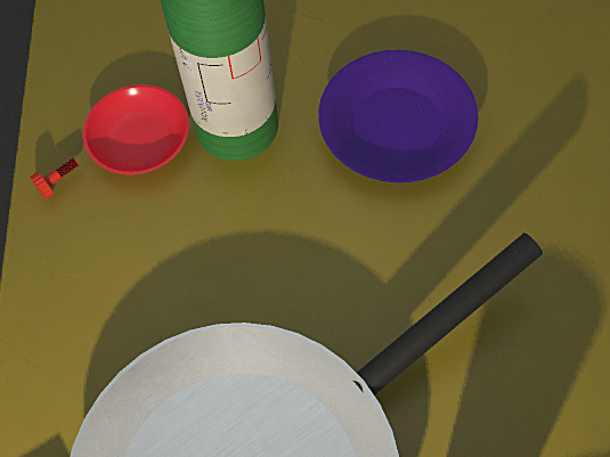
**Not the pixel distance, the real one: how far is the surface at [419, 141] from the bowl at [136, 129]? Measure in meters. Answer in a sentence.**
Between the surface at [419, 141] and the bowl at [136, 129], the distance is 0.257 m.

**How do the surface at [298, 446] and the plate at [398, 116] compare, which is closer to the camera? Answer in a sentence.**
In the comparison between the surface at [298, 446] and the plate at [398, 116], the closer to the camera is the surface at [298, 446].

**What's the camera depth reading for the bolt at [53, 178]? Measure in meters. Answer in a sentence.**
From where the picture was taken, the bolt at [53, 178] is about 0.799 m away.

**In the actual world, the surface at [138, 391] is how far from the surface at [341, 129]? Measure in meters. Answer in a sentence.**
The surface at [138, 391] and the surface at [341, 129] sit about 0.291 m from each other.

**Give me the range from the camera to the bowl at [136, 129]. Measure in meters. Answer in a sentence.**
The bowl at [136, 129] appears at a camera distance of 0.833 m.

